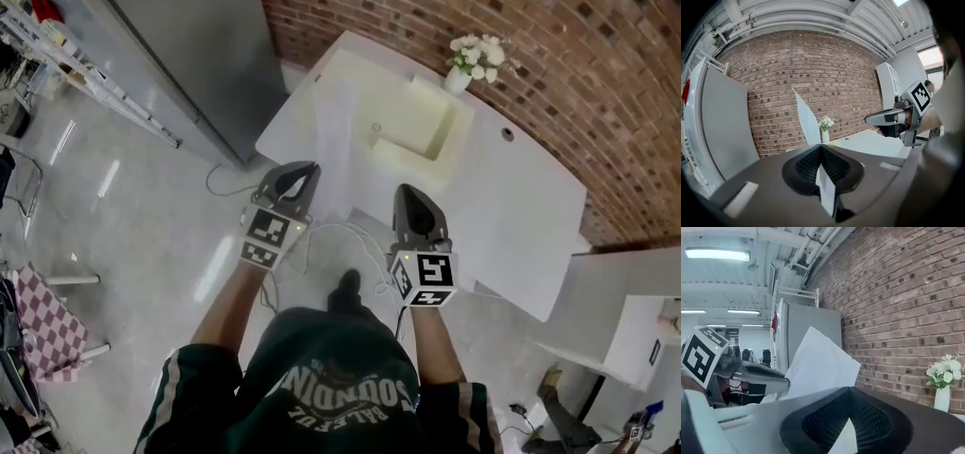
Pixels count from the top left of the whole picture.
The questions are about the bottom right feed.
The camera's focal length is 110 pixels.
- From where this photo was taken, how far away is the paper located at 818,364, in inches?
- 9.7 inches
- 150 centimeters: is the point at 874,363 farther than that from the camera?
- no
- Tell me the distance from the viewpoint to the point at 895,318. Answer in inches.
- 23.1 inches
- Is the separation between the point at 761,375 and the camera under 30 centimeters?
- yes
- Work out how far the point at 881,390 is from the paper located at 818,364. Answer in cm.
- 70.1 centimeters
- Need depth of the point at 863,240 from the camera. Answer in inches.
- 31.7 inches
